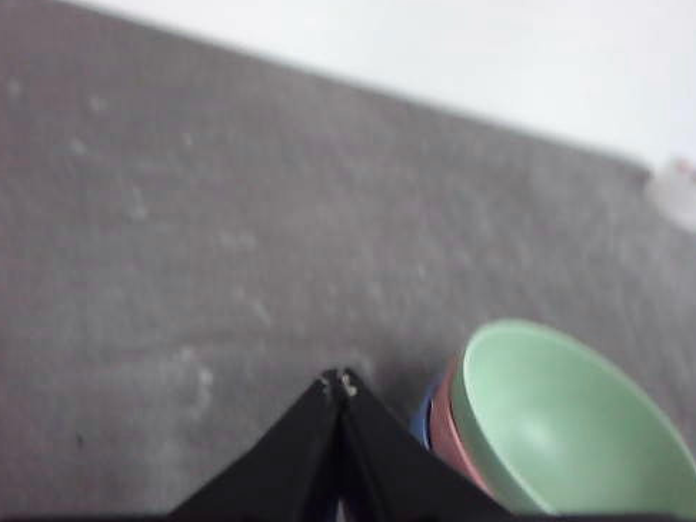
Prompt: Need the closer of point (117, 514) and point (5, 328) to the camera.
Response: Point (117, 514), by the look of it.

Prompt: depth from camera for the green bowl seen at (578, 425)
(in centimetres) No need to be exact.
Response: The camera is 42 cm from the green bowl seen at (578, 425).

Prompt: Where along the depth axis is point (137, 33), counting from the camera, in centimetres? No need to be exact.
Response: It's roughly 71 cm from the lens.

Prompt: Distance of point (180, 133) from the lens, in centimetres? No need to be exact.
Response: It's roughly 59 cm from the lens.

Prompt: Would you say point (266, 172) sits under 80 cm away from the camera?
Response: yes

